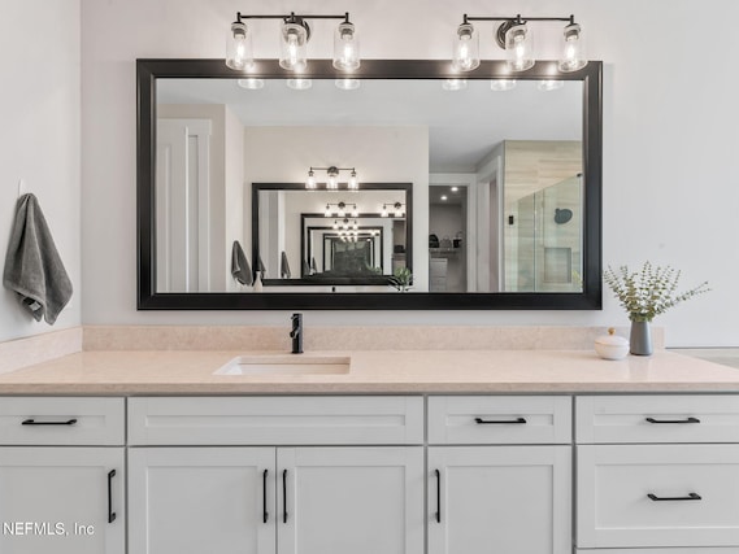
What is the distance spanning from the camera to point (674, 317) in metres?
2.10

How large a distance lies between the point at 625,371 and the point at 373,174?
121 cm

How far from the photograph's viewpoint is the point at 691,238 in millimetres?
2099

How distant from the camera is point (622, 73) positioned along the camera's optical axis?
2.08 metres

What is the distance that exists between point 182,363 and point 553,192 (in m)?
1.65

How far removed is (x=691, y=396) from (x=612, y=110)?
1.24m

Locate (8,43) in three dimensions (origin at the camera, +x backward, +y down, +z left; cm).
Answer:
(-161, -79, 122)

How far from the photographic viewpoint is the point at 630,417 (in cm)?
150

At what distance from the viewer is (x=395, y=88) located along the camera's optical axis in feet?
6.77

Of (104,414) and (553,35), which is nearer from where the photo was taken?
(104,414)

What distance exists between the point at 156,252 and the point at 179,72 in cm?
77

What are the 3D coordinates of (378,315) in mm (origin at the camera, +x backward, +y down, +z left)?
(-2102, 170, -39)

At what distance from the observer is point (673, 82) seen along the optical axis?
6.85ft

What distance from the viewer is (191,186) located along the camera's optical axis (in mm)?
2042

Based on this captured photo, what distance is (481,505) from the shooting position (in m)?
1.48

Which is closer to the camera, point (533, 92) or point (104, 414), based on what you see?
point (104, 414)

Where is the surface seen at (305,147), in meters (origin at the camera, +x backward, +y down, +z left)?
(-2.06, -0.56, 0.27)

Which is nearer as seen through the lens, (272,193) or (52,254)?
(52,254)

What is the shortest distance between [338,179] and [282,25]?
67 cm

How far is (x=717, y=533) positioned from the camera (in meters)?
1.50

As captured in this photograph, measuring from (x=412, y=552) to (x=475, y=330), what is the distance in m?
0.91
